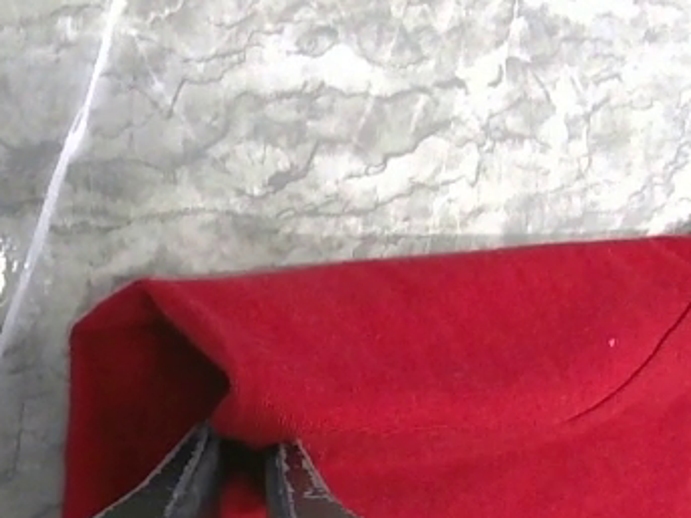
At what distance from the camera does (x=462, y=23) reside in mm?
212

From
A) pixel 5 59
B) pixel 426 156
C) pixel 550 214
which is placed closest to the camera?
pixel 5 59

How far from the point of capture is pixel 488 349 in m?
0.193

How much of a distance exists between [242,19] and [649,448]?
164 millimetres

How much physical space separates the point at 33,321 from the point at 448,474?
4.25 inches

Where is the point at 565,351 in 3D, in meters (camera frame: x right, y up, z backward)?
(0.055, -0.024, -0.204)

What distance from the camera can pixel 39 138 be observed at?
0.519 ft

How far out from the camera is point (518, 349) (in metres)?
0.198

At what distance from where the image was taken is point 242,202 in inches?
7.12

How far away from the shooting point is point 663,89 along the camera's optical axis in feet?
0.820

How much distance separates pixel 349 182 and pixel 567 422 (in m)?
0.085

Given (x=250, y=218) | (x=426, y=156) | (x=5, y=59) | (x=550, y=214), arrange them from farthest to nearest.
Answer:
(x=550, y=214)
(x=426, y=156)
(x=250, y=218)
(x=5, y=59)

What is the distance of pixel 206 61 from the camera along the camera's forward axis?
0.177 meters

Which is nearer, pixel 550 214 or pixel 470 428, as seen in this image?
pixel 470 428

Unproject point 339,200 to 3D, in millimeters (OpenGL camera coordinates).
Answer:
(-2, 14, -194)

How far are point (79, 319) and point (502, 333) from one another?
0.101m

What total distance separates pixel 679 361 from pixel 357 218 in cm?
10.5

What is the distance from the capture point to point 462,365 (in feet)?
0.616

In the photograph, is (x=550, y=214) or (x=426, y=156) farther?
(x=550, y=214)

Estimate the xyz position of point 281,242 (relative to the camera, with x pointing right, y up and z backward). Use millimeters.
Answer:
(-15, 3, -186)

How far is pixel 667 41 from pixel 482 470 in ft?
0.462

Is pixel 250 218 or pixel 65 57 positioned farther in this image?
pixel 250 218

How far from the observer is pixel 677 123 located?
25.3 centimetres
